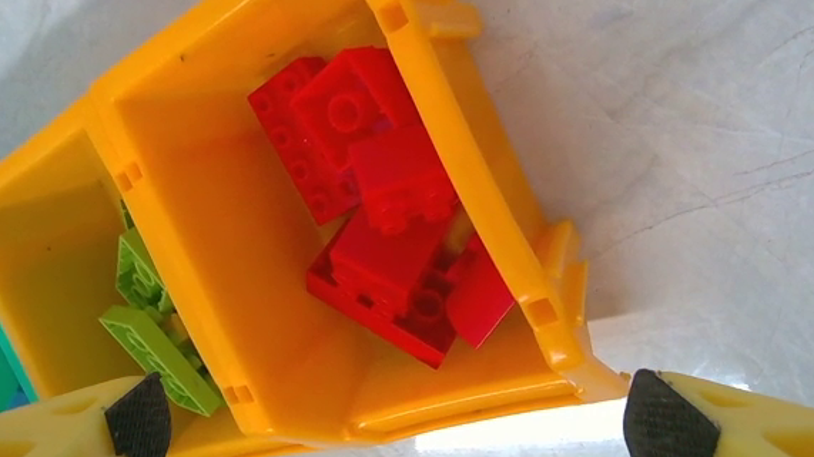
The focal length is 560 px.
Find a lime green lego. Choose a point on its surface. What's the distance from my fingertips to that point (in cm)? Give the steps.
Where the fingertips would meet: at (395, 403), depth ~ 9.3 cm
Lime green lego: at (191, 390), depth ~ 26.1 cm
Forward = object depth - fingertip depth = 26.1 - 9.3 = 16.8 cm
Right of the fingertips ~ -9.3 cm
Down from the fingertips ~ 5.8 cm
Straight-line distance = sqrt(forward**2 + right**2 + down**2) = sqrt(16.8**2 + (-9.3)**2 + 5.8**2) = 20.1 cm
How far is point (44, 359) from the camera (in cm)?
25.6
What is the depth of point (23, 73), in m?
0.325
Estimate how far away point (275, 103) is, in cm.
23.2
